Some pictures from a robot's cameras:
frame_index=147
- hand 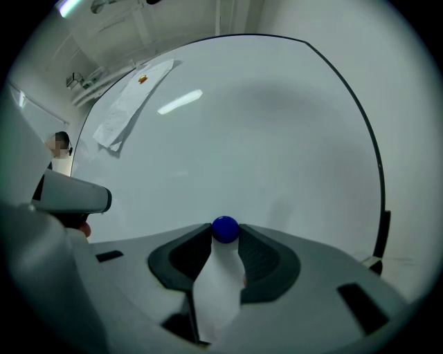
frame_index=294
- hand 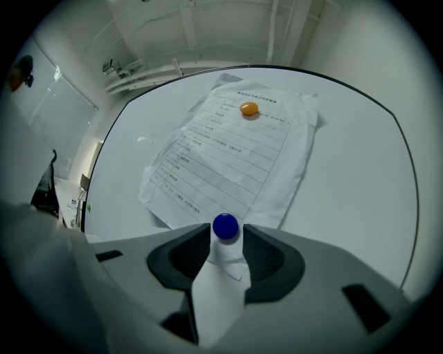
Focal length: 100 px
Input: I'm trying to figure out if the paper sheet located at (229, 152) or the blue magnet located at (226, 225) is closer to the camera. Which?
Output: the blue magnet
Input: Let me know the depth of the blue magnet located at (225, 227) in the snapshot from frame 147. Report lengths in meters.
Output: approx. 0.107 meters
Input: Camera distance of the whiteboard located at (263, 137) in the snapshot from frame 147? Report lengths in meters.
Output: approx. 0.116 meters
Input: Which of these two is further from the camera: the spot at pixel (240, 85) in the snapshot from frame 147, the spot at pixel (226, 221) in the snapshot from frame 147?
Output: the spot at pixel (240, 85) in the snapshot from frame 147
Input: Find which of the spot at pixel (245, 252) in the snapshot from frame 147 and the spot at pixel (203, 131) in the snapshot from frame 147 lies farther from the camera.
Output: the spot at pixel (203, 131) in the snapshot from frame 147
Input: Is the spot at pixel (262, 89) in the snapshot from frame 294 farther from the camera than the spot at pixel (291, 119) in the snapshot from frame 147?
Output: yes
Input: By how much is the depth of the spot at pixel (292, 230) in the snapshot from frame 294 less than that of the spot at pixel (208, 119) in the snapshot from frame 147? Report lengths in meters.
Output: 0.034 meters
